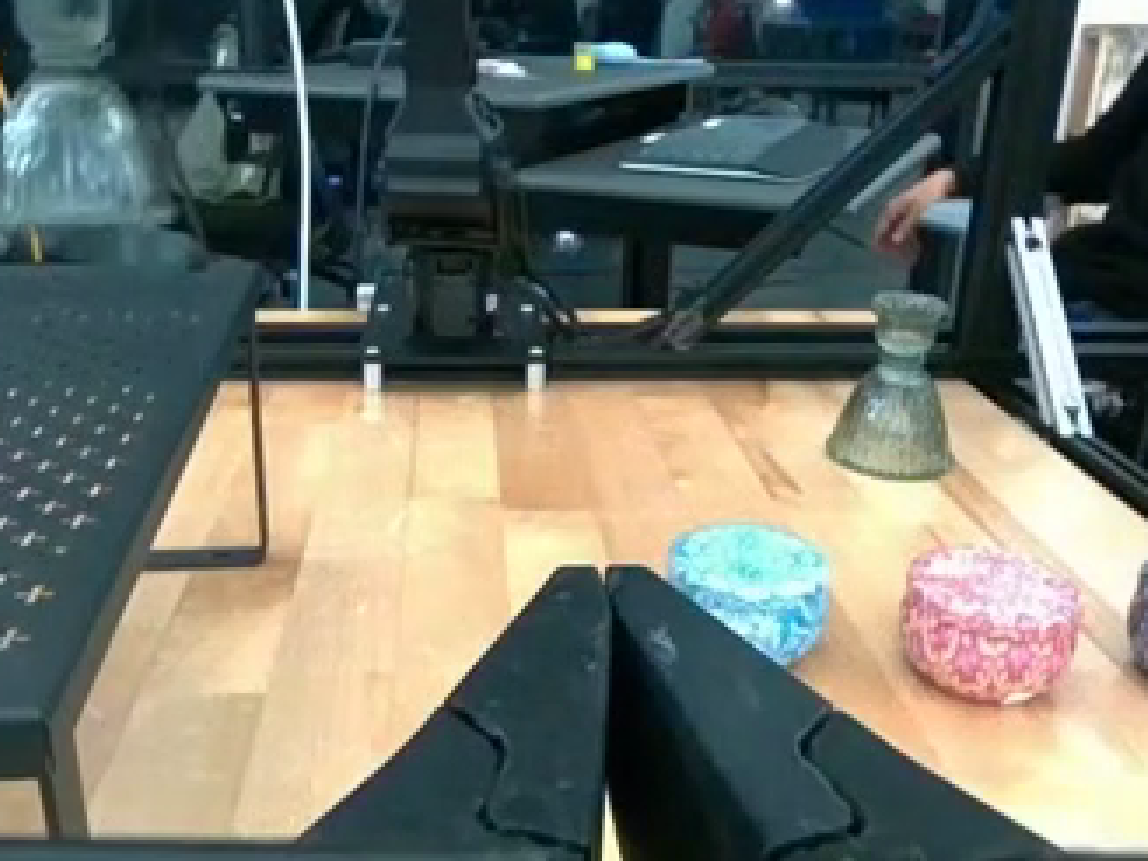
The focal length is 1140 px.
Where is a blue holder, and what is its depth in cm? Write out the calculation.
Location: (747, 568)
Edges: (697, 530), (823, 625)
Span in the image = √((823 - 697)² + (625 - 530)²) = 158 px
True span ≈ 6.1 cm
Distance = focal length × true span / span in the image = 1140 × 6.1 / 158 = 44.0 cm
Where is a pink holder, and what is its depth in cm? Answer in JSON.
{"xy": [988, 610], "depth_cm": 41.3}
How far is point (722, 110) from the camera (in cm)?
161.4
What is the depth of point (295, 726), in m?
0.403
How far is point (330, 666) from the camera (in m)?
0.438
